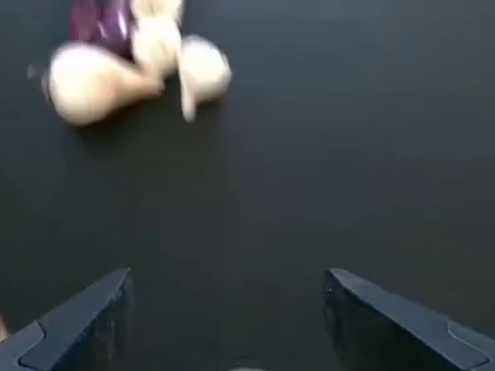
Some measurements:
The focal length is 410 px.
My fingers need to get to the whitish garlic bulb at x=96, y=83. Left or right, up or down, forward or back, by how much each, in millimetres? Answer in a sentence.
It needs 75 mm left, 51 mm up and 169 mm forward.

